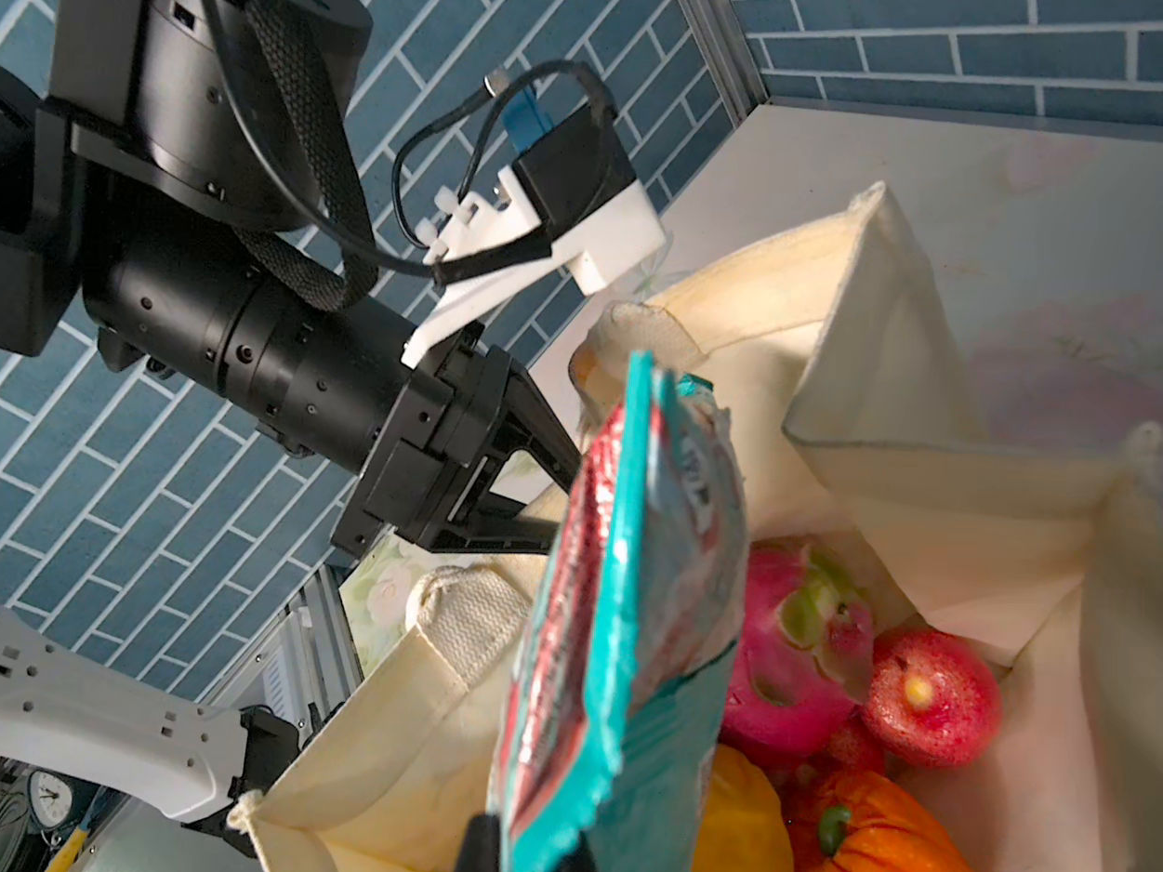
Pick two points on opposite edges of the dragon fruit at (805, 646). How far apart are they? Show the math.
Real size: about 9.1 cm
Edges: (786, 768), (821, 546)
Size in the image = sqrt((821 - 786)^2 + (768 - 546)^2) = 225 px
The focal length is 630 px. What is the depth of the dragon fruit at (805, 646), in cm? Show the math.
Distance = focal length * real size / size in the image = 630 * 9.1 / 225 = 25.5 cm
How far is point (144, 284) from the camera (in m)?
0.181
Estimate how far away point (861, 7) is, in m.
0.542
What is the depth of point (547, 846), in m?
0.071
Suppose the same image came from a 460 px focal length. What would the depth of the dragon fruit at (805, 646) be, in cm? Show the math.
Distance = focal length * real size / size in the image = 460 * 9.1 / 225 = 18.6 cm
